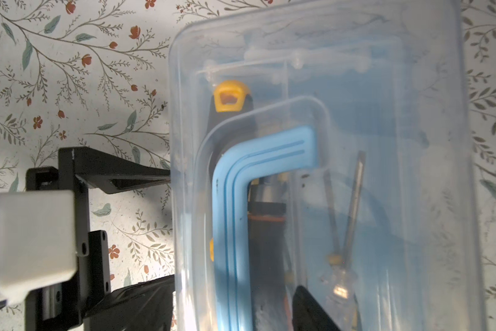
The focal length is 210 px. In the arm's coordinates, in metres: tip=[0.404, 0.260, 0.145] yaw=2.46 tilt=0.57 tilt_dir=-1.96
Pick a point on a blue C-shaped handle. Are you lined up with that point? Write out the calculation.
Blue C-shaped handle: pixel (233, 223)
Going straight down, the gripper lands at: (234, 289)
Error right in the picture ≈ 0.000 m
Error up in the picture ≈ 0.031 m
Picture right, in the arm's axes = (cos(yaw), sin(yaw)) = (cos(2.46), sin(2.46)) = (-0.777, 0.630)
Picture up, in the arm's axes = (-sin(yaw), cos(yaw)) = (-0.630, -0.777)
Move = error right × picture right + error up × picture up = 0.000 × (-0.777, 0.630) + 0.031 × (-0.630, -0.777) = (-0.020, -0.024) m
Goal = tip + move = (0.404, 0.260) + (-0.020, -0.024) = (0.384, 0.236) m
Length of the move = √((-0.020)² + (-0.024)²) = 0.031 m
Lined up (within 0.02 m)? 0.031 ≥ 0.02, so no
